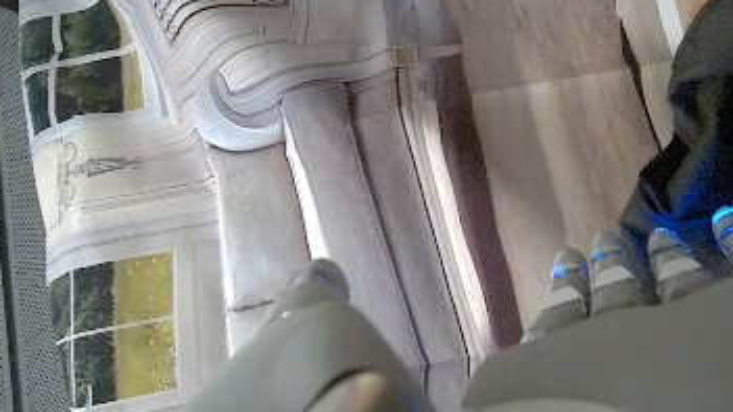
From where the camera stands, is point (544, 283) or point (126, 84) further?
point (126, 84)

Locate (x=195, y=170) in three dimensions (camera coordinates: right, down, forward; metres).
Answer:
(-0.209, -0.044, 0.684)

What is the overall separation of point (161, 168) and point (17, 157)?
0.979 meters

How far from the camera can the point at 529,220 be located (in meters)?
0.387

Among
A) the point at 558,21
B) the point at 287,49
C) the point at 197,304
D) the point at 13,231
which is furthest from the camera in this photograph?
the point at 13,231

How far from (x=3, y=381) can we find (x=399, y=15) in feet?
4.242

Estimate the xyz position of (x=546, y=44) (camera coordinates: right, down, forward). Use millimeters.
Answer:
(184, -153, 442)

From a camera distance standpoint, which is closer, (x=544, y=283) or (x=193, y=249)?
(x=544, y=283)

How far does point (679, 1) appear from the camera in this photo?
1.255ft

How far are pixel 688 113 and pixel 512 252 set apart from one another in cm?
22.5

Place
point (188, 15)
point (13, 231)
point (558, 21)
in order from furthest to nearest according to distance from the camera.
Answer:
point (13, 231)
point (188, 15)
point (558, 21)

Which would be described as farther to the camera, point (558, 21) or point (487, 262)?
point (558, 21)

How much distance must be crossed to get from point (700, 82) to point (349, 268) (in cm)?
38.2

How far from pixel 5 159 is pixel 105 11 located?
85.9 cm

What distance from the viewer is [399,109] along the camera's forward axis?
0.450 meters

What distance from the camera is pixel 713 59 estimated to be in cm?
14.8

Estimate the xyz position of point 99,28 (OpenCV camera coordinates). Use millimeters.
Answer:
(-364, -237, 785)

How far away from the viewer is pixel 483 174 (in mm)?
409

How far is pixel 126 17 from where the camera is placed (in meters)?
0.726

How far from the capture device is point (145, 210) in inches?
27.03

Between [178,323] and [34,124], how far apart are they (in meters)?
0.354

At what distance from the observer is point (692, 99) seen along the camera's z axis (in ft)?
0.583

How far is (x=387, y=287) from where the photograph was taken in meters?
0.475
